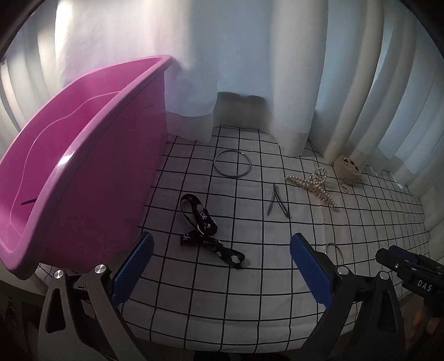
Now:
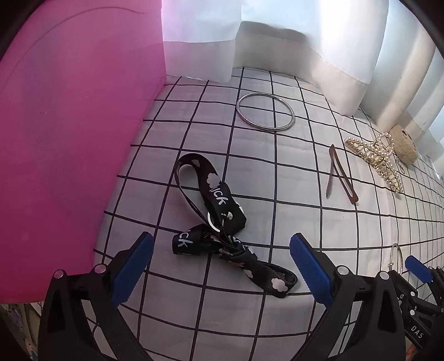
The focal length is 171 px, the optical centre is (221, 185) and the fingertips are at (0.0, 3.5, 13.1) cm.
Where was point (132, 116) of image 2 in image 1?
[149, 168]
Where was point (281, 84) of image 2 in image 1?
[245, 139]
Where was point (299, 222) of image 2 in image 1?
[249, 229]
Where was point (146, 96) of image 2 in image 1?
[156, 153]
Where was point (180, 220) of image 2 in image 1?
[182, 229]
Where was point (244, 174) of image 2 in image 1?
[217, 204]
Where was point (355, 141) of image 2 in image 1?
[293, 177]
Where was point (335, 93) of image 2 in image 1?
[284, 142]
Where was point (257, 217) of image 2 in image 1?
[223, 227]
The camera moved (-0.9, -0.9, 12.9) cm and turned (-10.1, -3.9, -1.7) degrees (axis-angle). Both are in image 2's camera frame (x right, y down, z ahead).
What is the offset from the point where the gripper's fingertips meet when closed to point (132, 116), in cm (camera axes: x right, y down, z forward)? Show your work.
Same point in image 1: (149, 168)
Lens distortion: too large to triangulate
Depth ≈ 15.2 cm
Right of the camera ≈ -9.5 cm
Down from the camera ≈ -7.3 cm
Offset = (right, down, depth) − fingertips = (-9.5, -7.3, 15.2) − (0.0, 3.5, 13.1) = (-9.5, -10.8, 2.1) cm
Between the fingers? no
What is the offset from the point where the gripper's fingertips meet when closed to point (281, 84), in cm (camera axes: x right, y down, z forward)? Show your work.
Same point in image 1: (245, 139)
Lens distortion: too large to triangulate
Depth ≈ 22.3 cm
Right of the camera ≈ 9.4 cm
Down from the camera ≈ -16.0 cm
Offset = (right, down, depth) − fingertips = (9.4, -16.0, 22.3) − (0.0, 3.5, 13.1) = (9.4, -19.5, 9.2) cm
Between the fingers? no
